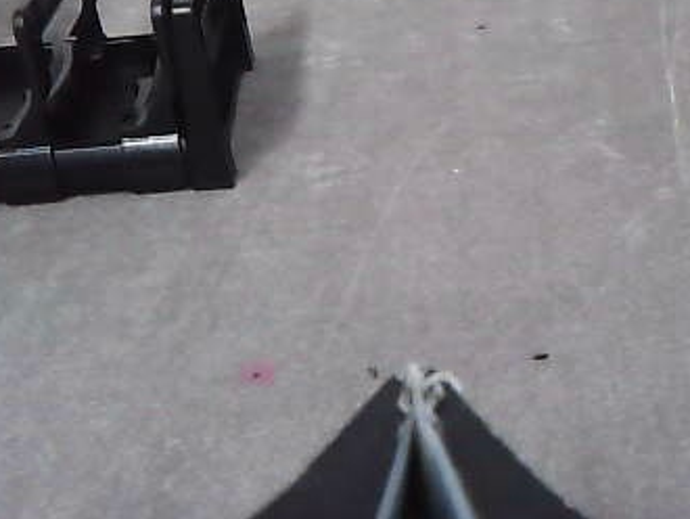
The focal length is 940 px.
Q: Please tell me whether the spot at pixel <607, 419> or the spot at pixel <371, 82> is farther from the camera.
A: The spot at pixel <371, 82>, by depth.
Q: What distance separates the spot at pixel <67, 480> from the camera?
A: 27.7 cm or so.
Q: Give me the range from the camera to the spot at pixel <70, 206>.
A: I'd estimate 39.1 cm.
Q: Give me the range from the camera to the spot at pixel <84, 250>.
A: I'd say 36.5 cm.
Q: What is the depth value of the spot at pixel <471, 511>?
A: It's 9.1 cm away.
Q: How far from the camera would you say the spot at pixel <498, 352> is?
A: That's 29.5 cm.
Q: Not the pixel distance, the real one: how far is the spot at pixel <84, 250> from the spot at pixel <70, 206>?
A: About 3.4 cm apart.
